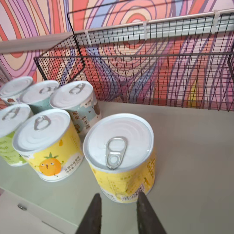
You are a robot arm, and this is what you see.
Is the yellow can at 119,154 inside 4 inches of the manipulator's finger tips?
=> Yes.
